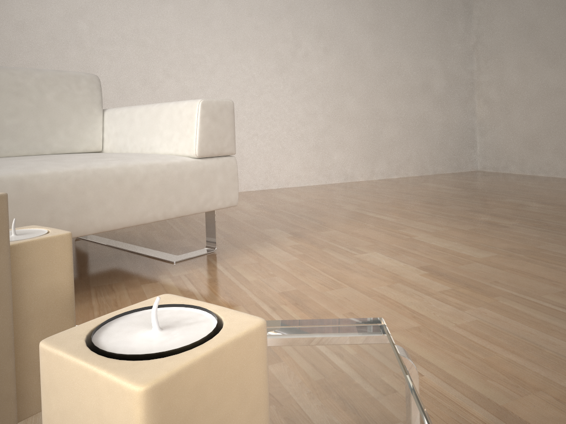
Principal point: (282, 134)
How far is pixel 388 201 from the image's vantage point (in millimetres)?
2937

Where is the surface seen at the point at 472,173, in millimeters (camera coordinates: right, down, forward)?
(1690, 348, 4320)

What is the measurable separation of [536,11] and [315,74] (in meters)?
1.88

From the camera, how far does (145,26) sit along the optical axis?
11.0ft

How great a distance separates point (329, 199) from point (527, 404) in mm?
2320

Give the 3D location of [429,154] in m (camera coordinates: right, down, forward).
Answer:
(1.31, 0.18, 4.34)

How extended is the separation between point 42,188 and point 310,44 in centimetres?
288

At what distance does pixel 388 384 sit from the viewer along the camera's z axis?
1.32 feet

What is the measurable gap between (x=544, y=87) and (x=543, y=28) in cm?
47

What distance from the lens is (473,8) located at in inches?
179

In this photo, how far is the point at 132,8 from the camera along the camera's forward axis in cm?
332

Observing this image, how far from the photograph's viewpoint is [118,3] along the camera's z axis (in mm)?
3277

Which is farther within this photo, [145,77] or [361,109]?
[361,109]

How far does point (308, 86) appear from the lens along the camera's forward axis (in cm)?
385

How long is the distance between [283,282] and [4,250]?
4.04 feet

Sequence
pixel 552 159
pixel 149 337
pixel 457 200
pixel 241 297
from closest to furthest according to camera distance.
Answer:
1. pixel 149 337
2. pixel 241 297
3. pixel 457 200
4. pixel 552 159

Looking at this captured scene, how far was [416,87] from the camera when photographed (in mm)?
4282

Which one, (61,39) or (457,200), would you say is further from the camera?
(61,39)

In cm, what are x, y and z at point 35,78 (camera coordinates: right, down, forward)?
(-96, -22, 188)

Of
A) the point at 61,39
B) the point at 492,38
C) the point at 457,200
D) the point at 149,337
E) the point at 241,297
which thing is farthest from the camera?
the point at 492,38

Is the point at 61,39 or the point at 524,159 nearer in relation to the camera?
the point at 61,39

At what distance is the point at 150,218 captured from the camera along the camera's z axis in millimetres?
1485

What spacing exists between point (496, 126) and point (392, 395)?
438 cm
